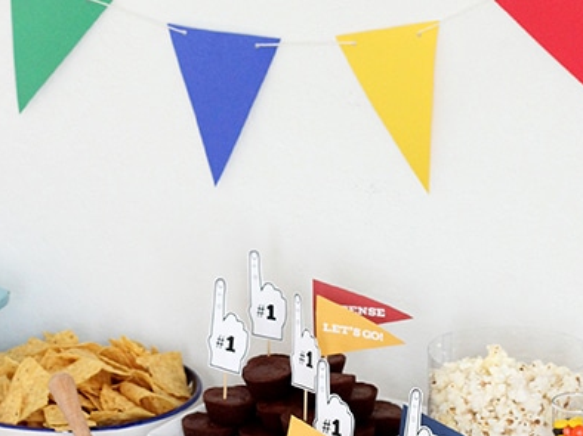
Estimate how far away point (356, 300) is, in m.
1.52
